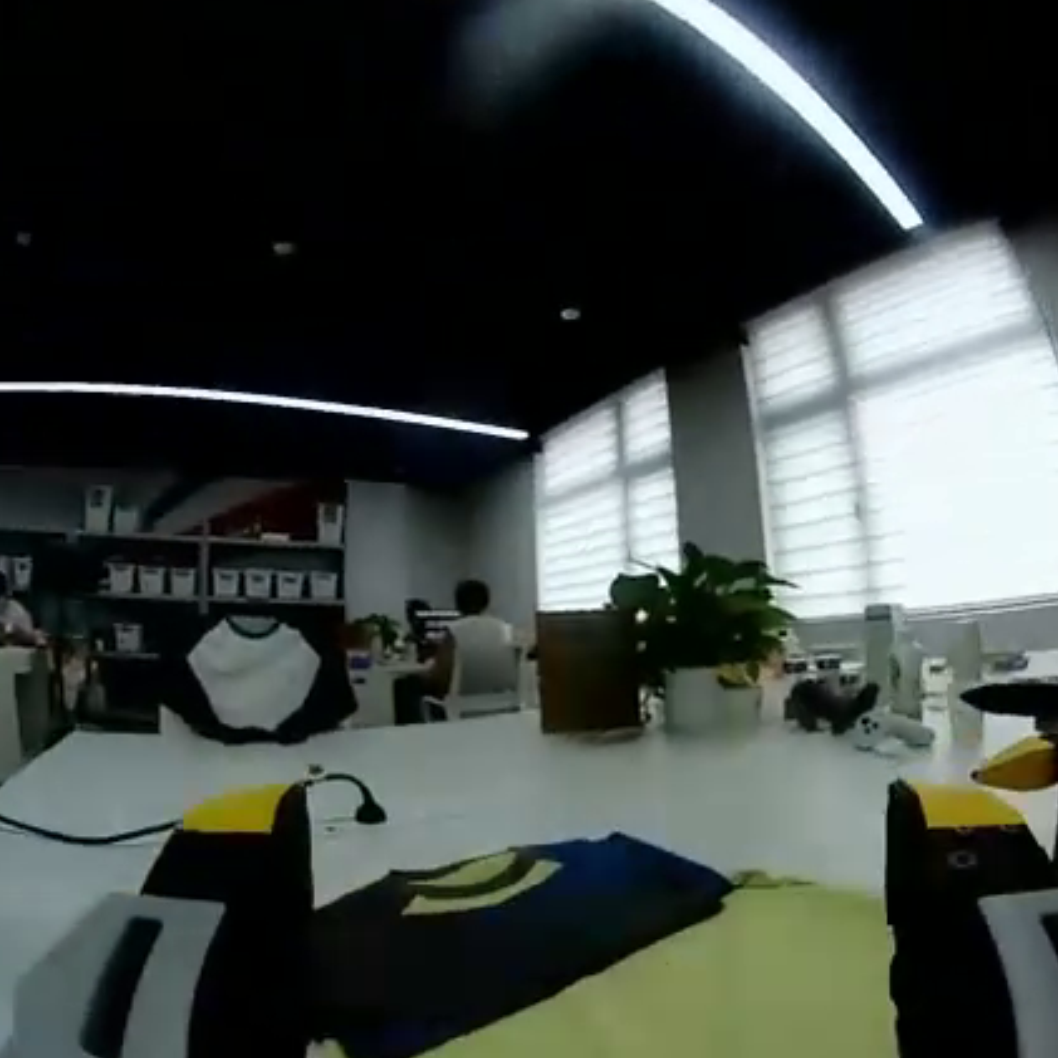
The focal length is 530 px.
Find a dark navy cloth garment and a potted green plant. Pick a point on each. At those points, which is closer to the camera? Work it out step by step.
Dark navy cloth garment: pixel (448, 951), depth: about 26.1 cm
Potted green plant: pixel (712, 624), depth: about 95.6 cm
Depths: 26.1 < 95.6
Closer: dark navy cloth garment
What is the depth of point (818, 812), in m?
0.484
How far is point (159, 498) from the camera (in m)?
3.781
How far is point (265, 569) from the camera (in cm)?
419.5
